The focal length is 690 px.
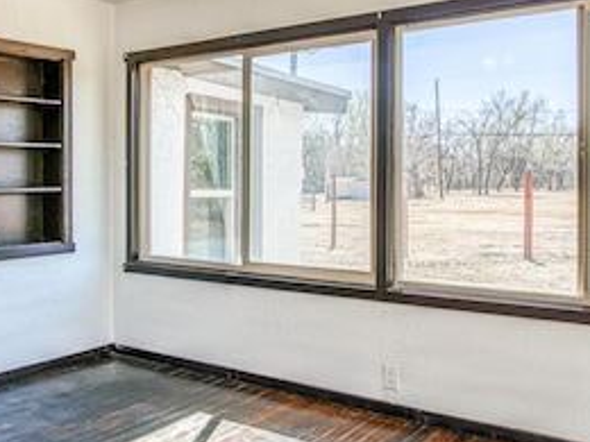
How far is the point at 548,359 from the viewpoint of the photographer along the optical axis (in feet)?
11.5

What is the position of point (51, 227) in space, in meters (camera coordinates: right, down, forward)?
(-1.76, 0.04, 4.76)

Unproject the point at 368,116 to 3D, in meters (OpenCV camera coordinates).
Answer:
(0.41, -0.62, 4.04)

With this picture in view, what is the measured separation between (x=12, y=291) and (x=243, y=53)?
2.20 metres

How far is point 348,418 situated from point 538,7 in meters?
2.37

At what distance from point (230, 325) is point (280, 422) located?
0.92 m

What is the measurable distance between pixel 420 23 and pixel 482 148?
763mm

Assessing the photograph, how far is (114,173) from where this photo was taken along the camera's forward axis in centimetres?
504

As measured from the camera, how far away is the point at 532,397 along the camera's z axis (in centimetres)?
354

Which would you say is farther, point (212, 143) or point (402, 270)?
point (212, 143)

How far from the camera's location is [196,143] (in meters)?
4.93

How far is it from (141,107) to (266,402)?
2.29 metres

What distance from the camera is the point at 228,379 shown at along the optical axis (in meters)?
4.55

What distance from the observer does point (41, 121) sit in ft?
15.4

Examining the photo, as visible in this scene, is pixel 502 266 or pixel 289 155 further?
pixel 289 155

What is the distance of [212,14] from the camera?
4.52 metres

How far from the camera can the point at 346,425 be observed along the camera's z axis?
3789 mm

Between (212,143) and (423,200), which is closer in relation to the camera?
(423,200)

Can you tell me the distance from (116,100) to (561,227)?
3.17 meters

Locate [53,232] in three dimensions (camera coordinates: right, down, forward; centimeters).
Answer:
(-174, 8, 475)

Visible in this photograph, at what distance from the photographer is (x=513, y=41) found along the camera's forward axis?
362 centimetres
